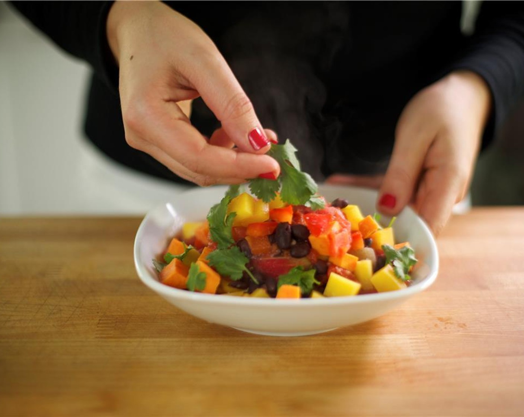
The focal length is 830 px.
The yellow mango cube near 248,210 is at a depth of 55.8 cm.
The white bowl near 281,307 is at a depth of 48.8 cm.
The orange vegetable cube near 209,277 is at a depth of 52.7 cm.
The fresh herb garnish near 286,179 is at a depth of 56.1 cm.
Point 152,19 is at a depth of 56.1 cm.
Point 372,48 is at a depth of 77.0 cm.
